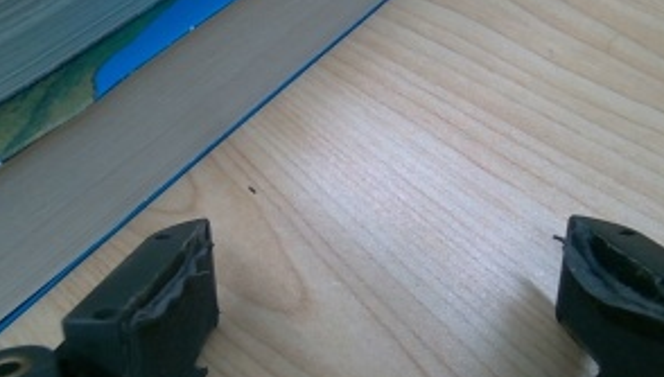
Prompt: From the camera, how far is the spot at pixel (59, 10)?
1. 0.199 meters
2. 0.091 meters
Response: 2

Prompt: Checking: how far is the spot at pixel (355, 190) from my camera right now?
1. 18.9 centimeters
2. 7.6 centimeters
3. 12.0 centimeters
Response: 3

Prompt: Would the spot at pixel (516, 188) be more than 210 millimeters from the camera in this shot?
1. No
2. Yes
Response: 1

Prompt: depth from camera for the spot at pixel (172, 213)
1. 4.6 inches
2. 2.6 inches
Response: 1

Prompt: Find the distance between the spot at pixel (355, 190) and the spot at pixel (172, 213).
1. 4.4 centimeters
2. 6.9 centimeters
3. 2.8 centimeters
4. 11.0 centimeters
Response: 1

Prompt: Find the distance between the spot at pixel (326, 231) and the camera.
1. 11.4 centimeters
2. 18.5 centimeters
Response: 1

